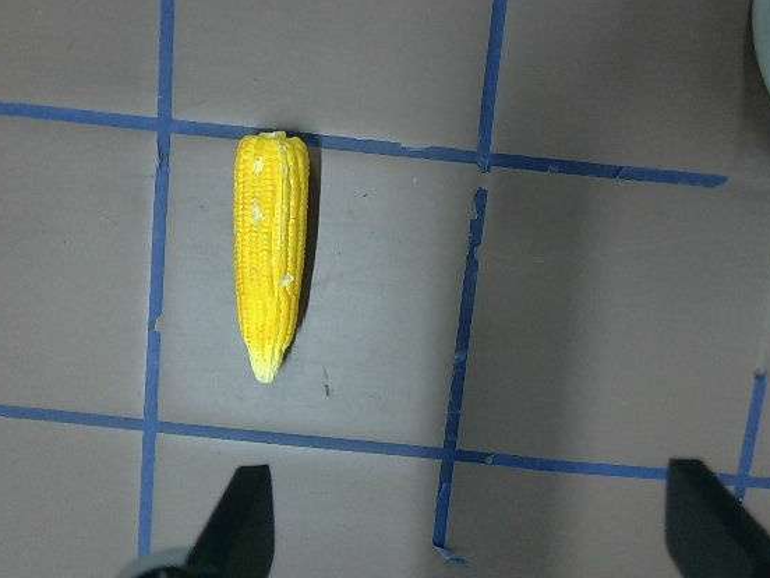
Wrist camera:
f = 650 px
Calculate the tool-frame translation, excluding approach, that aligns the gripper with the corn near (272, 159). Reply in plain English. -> You'd move 110 mm to the left and 86 mm up.
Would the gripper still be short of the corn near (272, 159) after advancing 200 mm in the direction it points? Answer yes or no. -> yes
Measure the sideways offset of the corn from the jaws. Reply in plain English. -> Best guess: 110 mm to the left.
